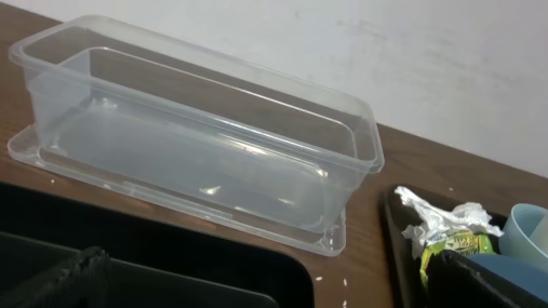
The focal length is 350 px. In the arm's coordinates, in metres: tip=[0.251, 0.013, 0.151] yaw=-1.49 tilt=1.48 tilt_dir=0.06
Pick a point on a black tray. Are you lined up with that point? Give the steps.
Black tray: at (204, 285)
Where the gripper would land if it went straight down: below the picture
Gap right in the picture ~ -0.004 m
Gap up in the picture ~ 0.106 m
Picture right, in the arm's axes = (cos(yaw), sin(yaw)) = (cos(-1.49), sin(-1.49)) = (0.081, -0.997)
Picture up, in the arm's axes = (-sin(yaw), cos(yaw)) = (0.997, 0.081)
Move = gap right * picture right + gap up * picture up = -0.004 * (0.081, -0.997) + 0.106 * (0.997, 0.081) = (0.105, 0.013) m
Target = tip + move = (0.251, 0.013) + (0.105, 0.013) = (0.356, 0.026) m
Distance to move = sqrt(0.105**2 + 0.013**2) = 0.106 m
Lined up (within 0.02 m)? 0.106 >= 0.02, so no
